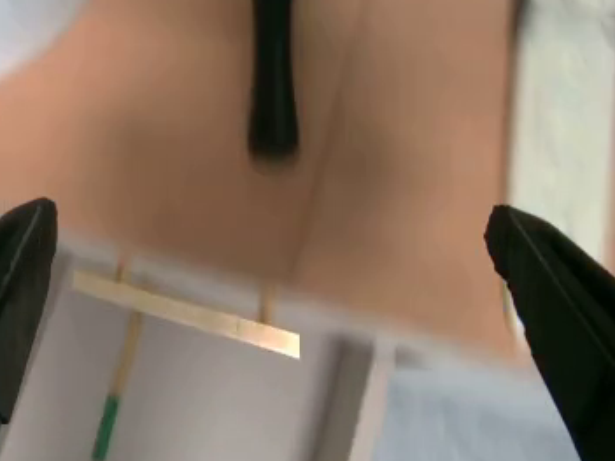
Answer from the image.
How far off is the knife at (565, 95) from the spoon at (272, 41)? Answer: 135 mm.
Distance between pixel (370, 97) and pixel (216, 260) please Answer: 102 mm.
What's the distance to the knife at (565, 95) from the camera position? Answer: 274 mm.
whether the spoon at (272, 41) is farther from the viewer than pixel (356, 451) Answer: No.
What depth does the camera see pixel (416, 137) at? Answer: 262 mm.
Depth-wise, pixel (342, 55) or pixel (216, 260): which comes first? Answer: Pixel (216, 260).
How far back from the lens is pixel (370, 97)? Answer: 264 mm.
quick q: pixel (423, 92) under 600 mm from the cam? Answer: Yes.
